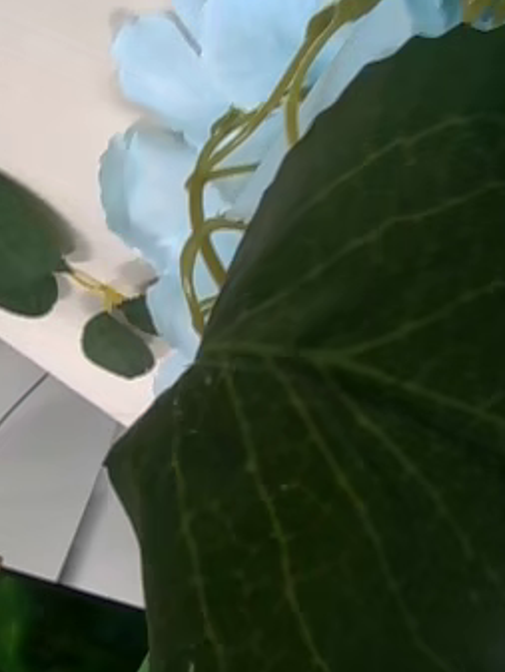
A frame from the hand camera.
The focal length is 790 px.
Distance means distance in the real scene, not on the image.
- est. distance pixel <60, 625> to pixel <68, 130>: 46 in
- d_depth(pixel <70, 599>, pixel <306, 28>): 43 in
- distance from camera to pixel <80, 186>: 9 in
